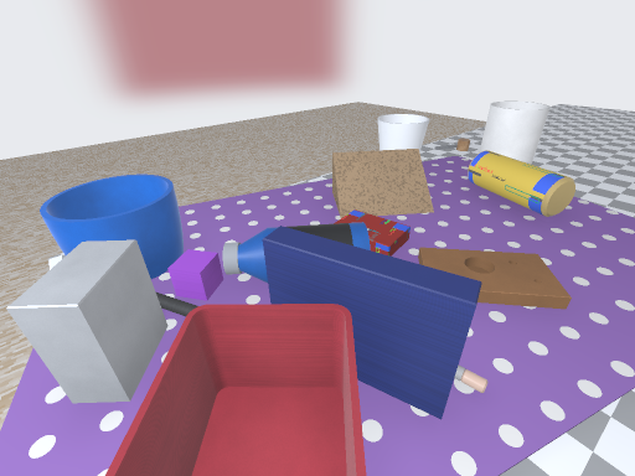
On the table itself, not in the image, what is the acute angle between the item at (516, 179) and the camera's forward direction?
20 deg
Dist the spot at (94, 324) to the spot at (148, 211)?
5.4 inches
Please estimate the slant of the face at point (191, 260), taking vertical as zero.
90 deg
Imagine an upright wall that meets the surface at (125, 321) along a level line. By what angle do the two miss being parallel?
0 deg
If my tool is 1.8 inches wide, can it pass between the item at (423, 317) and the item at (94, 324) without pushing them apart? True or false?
true
